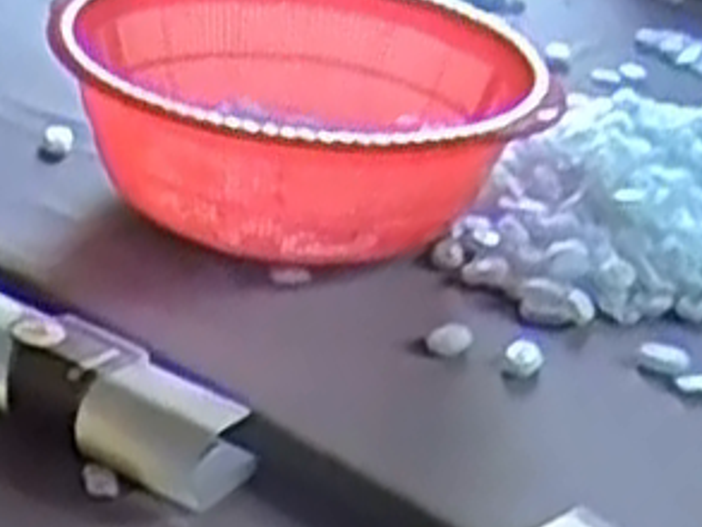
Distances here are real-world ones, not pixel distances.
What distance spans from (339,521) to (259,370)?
0.428 feet

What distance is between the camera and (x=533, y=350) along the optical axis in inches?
30.14

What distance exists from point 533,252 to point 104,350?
0.831 feet

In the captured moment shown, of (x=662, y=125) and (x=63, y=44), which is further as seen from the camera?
(x=662, y=125)

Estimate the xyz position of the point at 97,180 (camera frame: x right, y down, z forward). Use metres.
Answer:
(-0.130, -0.042, 0.875)

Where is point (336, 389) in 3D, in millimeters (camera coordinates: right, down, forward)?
(-6, 55, 758)

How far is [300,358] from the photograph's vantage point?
0.773 metres

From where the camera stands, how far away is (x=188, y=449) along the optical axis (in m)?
0.659

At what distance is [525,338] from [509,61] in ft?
0.570

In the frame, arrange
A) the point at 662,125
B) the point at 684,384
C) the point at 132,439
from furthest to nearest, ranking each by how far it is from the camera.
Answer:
the point at 662,125
the point at 684,384
the point at 132,439

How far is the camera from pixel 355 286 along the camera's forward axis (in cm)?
81.5

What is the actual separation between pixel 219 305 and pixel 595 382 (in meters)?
0.176

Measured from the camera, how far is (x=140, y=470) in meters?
0.662

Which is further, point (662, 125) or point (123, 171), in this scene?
point (662, 125)

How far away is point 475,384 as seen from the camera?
2.496ft

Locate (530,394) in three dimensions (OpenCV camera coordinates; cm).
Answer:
(7.9, 5.8, 76.3)

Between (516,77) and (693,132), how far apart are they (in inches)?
6.69

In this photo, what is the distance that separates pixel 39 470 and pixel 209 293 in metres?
0.171

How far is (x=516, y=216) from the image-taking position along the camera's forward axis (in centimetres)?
87.0

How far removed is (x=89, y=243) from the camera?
834 millimetres

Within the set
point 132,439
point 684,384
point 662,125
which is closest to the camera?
point 132,439

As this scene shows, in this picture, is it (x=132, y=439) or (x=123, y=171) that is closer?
(x=132, y=439)

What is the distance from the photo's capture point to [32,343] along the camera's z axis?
2.262ft
